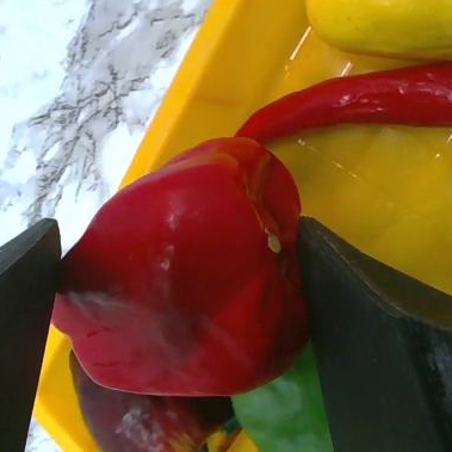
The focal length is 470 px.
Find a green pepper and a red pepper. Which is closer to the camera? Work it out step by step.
Green pepper: at (282, 415), depth: about 16.0 cm
Red pepper: at (180, 303), depth: about 12.0 cm
Compare the depths: 12.0 < 16.0
Answer: red pepper
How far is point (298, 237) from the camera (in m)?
0.14
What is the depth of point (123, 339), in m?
0.13
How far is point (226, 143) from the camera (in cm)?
15.0
